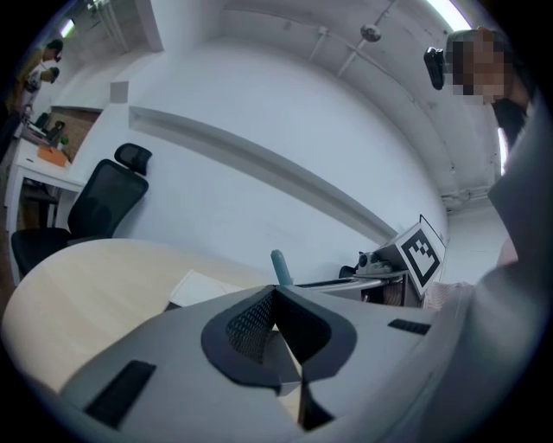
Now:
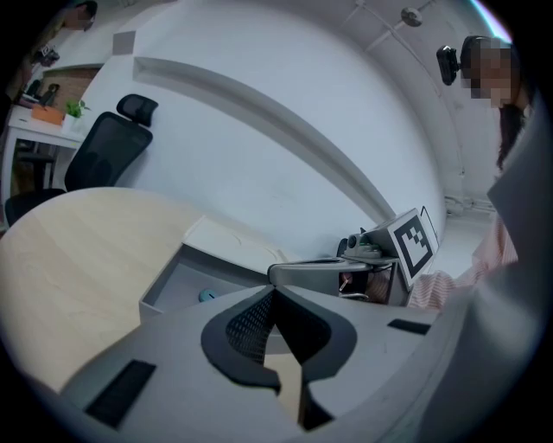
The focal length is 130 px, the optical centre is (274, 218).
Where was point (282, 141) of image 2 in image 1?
[271, 180]
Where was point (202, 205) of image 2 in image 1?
[199, 248]
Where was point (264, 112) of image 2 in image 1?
[251, 155]
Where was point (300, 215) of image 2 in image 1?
[296, 249]
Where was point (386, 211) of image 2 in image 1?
[386, 230]
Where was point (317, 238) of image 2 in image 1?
[318, 269]
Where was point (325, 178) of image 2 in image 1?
[317, 209]
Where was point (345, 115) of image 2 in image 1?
[326, 145]
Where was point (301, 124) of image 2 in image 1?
[286, 162]
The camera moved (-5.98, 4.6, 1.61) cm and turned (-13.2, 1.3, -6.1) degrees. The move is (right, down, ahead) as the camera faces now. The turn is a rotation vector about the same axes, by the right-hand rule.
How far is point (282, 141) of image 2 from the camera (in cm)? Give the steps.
In image 1: (271, 180)
Lens distortion: too large to triangulate
Estimated depth ~ 79.2 cm
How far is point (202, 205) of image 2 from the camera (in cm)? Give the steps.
In image 1: (199, 248)
Lens distortion: too large to triangulate
Estimated depth ~ 78.4 cm
